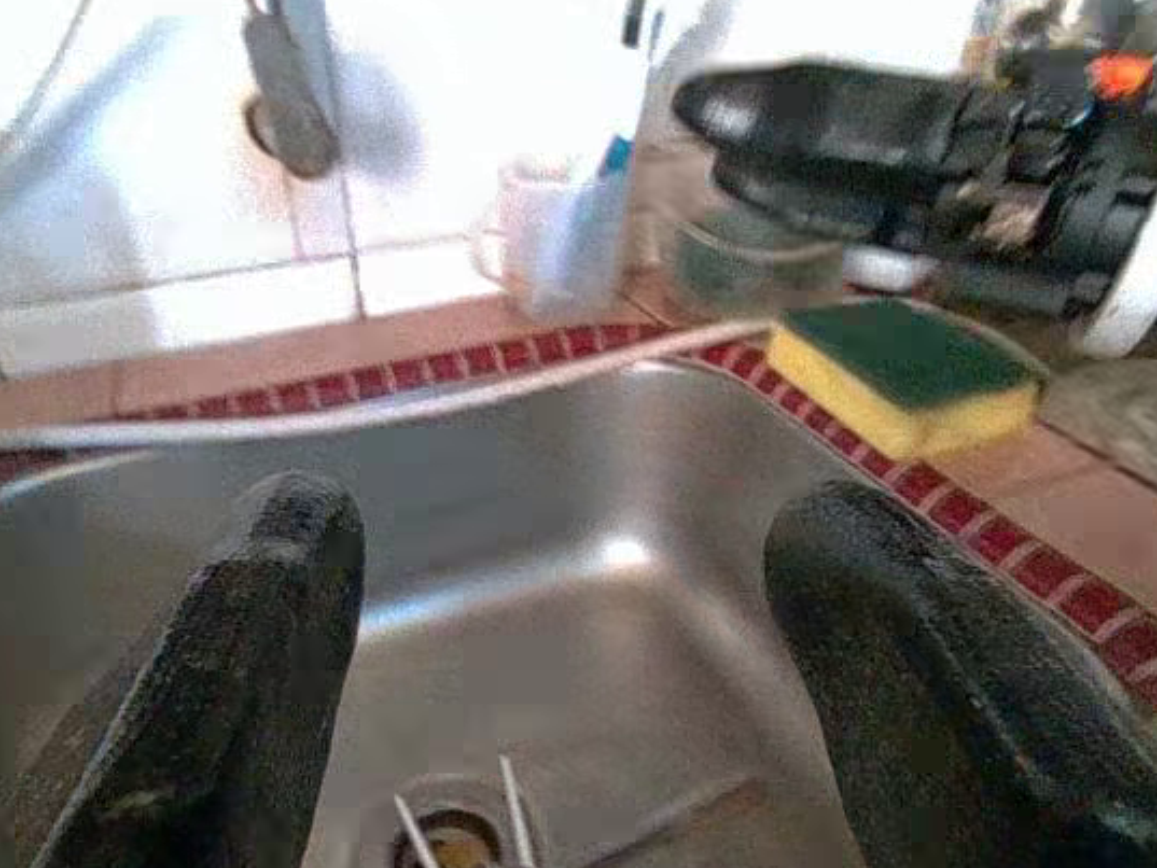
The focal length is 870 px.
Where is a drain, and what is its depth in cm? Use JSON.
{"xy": [447, 854], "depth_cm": 39.2}
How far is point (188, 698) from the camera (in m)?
0.062
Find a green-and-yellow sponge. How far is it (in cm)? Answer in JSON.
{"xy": [908, 369], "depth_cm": 37.0}
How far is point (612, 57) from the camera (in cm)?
39.8
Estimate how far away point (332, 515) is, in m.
0.094
